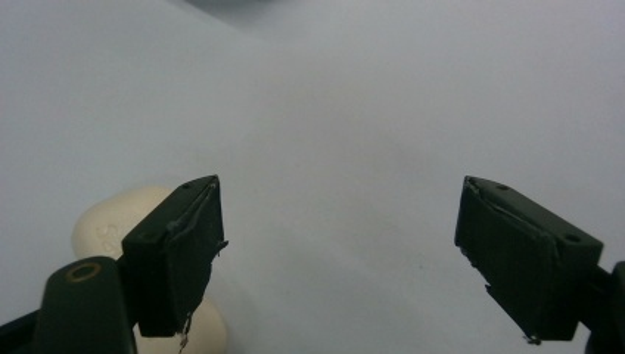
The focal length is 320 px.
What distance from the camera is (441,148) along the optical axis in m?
0.211

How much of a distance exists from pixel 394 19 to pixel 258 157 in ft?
0.517

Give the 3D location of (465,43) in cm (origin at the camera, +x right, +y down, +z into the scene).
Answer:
(11.9, -10.4, 24.8)

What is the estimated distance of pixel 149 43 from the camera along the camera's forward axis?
22.3cm

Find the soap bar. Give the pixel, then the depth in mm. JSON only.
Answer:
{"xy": [111, 221], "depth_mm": 148}

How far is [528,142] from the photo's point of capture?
0.218m

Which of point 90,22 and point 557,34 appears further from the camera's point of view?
point 557,34

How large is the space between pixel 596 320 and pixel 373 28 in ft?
0.763

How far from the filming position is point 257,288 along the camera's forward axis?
17.1 centimetres

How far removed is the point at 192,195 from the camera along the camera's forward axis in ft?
0.272

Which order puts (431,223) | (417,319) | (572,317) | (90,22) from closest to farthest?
(572,317) < (417,319) < (431,223) < (90,22)

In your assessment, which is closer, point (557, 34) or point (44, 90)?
point (44, 90)

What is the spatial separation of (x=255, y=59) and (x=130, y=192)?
0.122 meters

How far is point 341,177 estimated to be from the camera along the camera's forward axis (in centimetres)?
19.8

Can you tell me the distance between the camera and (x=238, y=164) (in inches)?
7.69

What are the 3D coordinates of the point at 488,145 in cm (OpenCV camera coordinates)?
(11.9, -2.1, 21.5)

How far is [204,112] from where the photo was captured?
20.6 centimetres

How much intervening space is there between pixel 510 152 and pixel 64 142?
28.4cm
